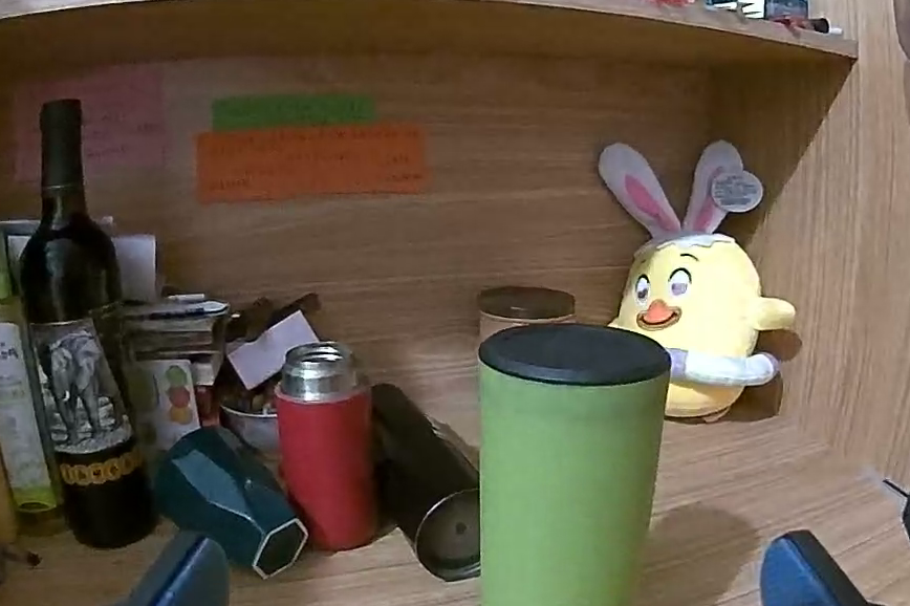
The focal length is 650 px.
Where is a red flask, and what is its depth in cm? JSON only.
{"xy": [324, 454], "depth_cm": 37.5}
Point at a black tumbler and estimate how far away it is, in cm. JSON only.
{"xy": [429, 485], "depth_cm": 37.6}
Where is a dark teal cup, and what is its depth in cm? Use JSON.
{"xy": [230, 501], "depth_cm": 35.5}
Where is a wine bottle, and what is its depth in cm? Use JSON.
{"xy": [83, 328], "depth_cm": 33.3}
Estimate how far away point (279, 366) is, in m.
0.502
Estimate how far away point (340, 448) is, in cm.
37.7
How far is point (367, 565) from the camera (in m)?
0.388
